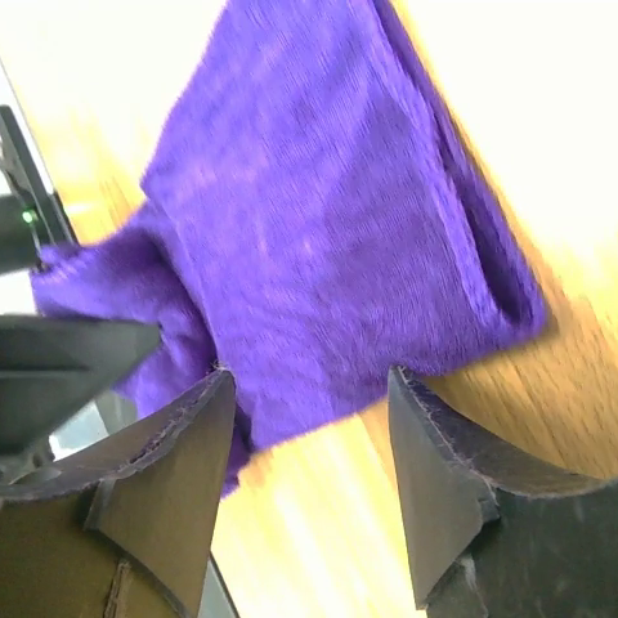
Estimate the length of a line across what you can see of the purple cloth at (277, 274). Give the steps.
Physical span ≈ 13.3 cm
Opposite edges: (184, 90), (347, 413)
Span in the image = sqrt((347 - 184)^2 + (413 - 90)^2) = 362 px
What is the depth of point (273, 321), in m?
0.192
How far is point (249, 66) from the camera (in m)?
0.161
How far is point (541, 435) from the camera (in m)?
0.130
